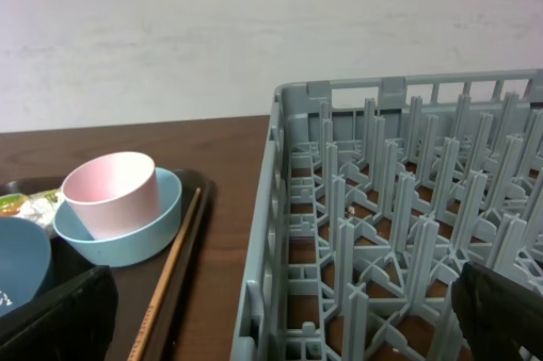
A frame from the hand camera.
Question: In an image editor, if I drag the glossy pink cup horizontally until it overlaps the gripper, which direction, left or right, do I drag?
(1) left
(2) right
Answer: 2

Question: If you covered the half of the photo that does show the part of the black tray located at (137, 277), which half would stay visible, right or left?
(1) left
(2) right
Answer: 2

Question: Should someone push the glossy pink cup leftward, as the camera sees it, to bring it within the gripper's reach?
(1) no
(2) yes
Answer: 1

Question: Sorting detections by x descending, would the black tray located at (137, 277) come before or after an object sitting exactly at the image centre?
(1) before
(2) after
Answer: 2

